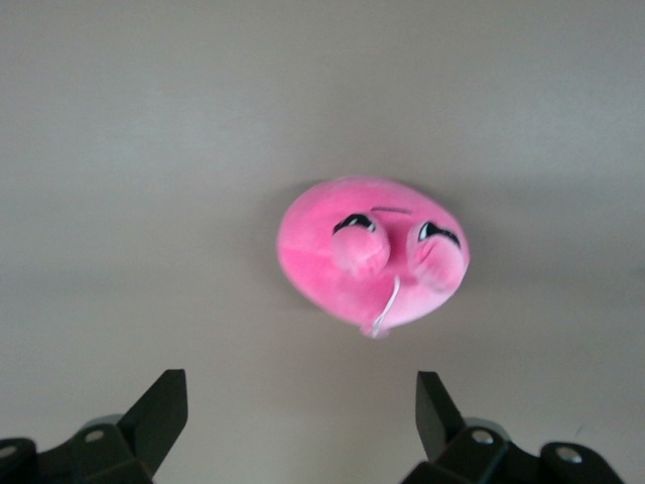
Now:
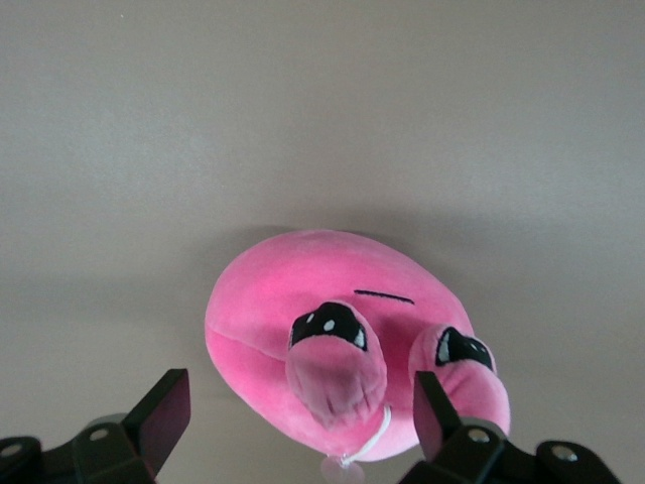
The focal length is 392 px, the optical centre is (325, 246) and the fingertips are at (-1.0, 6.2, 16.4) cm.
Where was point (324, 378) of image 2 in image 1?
[349, 247]
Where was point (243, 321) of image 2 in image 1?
[302, 236]
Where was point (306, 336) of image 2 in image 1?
[339, 228]
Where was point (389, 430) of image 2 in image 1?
[399, 292]
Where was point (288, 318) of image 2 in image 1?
[330, 228]
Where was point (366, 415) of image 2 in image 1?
[375, 268]
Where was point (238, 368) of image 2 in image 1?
[301, 267]
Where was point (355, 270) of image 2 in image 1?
[371, 196]
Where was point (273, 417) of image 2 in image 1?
[327, 300]
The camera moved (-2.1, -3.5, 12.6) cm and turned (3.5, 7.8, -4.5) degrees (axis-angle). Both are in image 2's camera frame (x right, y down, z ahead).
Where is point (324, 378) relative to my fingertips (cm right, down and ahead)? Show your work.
Same point in image 1: (349, 247)
Lens distortion: small
Corrected for the turn = (349, 247) rotated by (-3.5, -7.8, 4.5) degrees = (294, 271)
Disparity in y = 271 - 378 = -107 px
Pixels from centre = 271 - 246 = 25 px
Depth = (focal length * move down - pixels from centre * move ahead) / disparity = (392 * (-3.5) - 25 * 12.6) / (-107) = (-1372 - 315) / (-107) = -1687 / (-107) = 15.8 cm
Right of the camera = (x - centre x) * depth / focal length = (324 - 325) * 15.8 / 392 = 0.0 cm
Down from the camera = (y - centre y) * depth / focal length = (378 - 246) * 15.8 / 392 = 5.3 cm
From the fingertips = (right, down, depth) - fingertips = (0.0, 5.3, 15.8) - (-1.0, 6.2, 16.4) = (1.0, -0.9, -0.6) cm
Between the fingers? yes
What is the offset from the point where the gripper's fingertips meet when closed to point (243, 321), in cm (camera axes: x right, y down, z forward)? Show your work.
Same point in image 1: (302, 236)
Lens distortion: small
Corrected for the turn = (302, 236) rotated by (-3.5, -7.8, 4.5) degrees = (248, 256)
Disparity in y = 256 - 321 = -65 px
Pixels from centre = 256 - 246 = 10 px
Depth = (focal length * move down - pixels from centre * move ahead) / disparity = (392 * (-3.5) - 10 * 12.6) / (-65) = (-1372 - 126) / (-65) = -1498 / (-65) = 23.0 cm
Right of the camera = (x - centre x) * depth / focal length = (243 - 325) * 23.0 / 392 = -4.8 cm
Down from the camera = (y - centre y) * depth / focal length = (321 - 246) * 23.0 / 392 = 4.4 cm
From the fingertips = (right, down, depth) - fingertips = (-4.8, 4.4, 23.0) - (-1.0, 6.2, 16.4) = (-3.8, -1.8, 6.6) cm
Between the fingers? no
